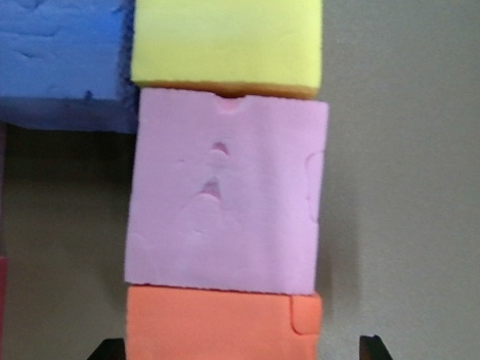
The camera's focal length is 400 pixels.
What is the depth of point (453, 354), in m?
0.19
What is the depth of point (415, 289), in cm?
18.6
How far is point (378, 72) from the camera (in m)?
0.19
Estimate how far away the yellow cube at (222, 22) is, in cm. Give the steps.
True size ≈ 5.9 cm
Opposite edges: (134, 21), (321, 25)
Size in the image = √((321 - 134)² + (25 - 21)²) = 187 px
Distance from the camera = focal length × true size / size in the image = 400 × 5.9 / 187 = 12.6 cm
